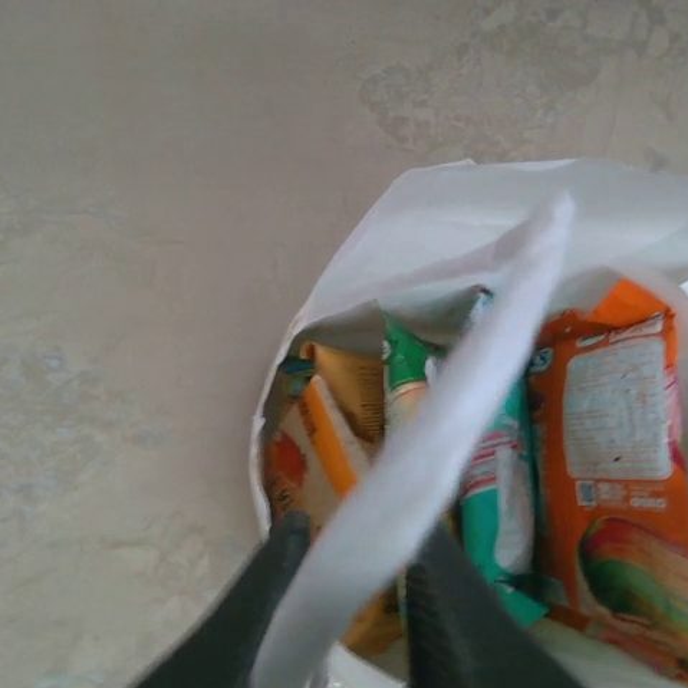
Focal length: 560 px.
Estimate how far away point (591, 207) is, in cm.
22.0
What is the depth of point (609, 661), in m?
0.25
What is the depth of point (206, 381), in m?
0.37
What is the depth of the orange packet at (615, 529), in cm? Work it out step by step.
Real size ≈ 15.3 cm
Endpoints: (591, 313), (630, 654)
Size in the image = √((630 − 591)² + (654 − 313)²) = 343 px
Distance = focal length × real size / size in the image = 560 × 15.3 / 343 = 25.0 cm
